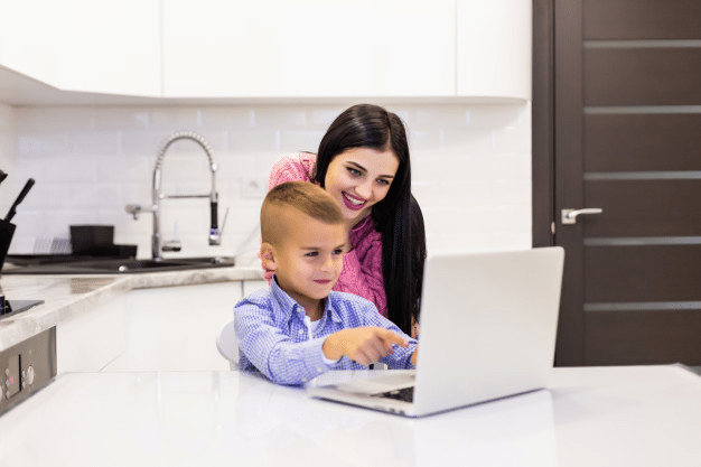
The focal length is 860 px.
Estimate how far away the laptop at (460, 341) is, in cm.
115.0
